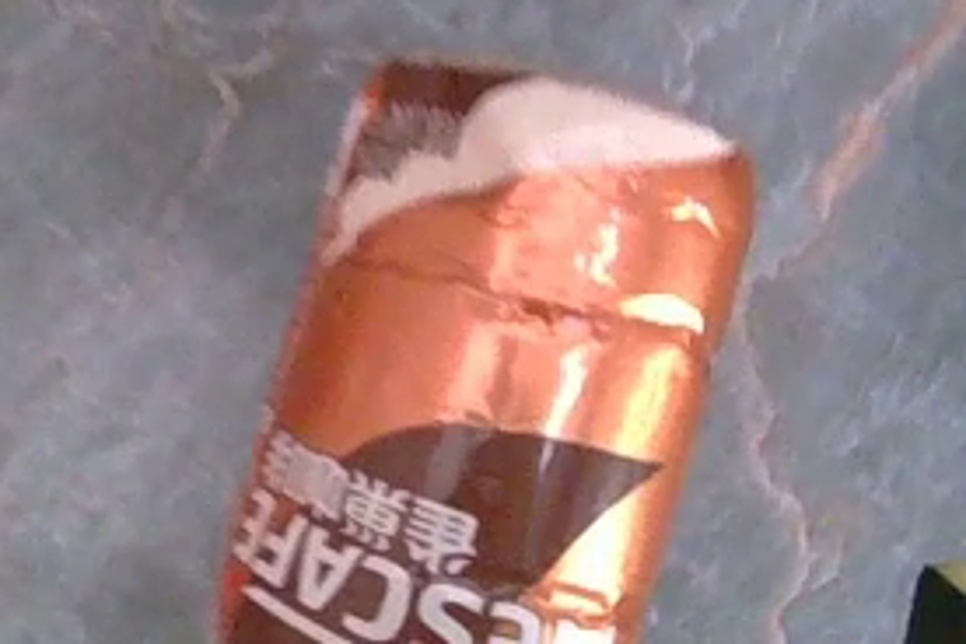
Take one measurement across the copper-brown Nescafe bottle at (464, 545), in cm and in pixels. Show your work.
True size ≈ 5.3 cm
Edges: (246, 483), (650, 599)
Size in pixels = sqrt((650 - 246)^2 + (599 - 483)^2) = 420 px
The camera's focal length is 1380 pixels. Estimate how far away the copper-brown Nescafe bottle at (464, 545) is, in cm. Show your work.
Distance from the camera = focal length * true size / size in pixels = 1380 * 5.3 / 420 = 17.4 cm
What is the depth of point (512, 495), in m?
0.163
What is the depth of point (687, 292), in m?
0.171
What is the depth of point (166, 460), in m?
0.217
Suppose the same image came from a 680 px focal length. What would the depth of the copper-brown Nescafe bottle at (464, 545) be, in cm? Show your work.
Distance from the camera = focal length * true size / size in pixels = 680 * 5.3 / 420 = 8.6 cm
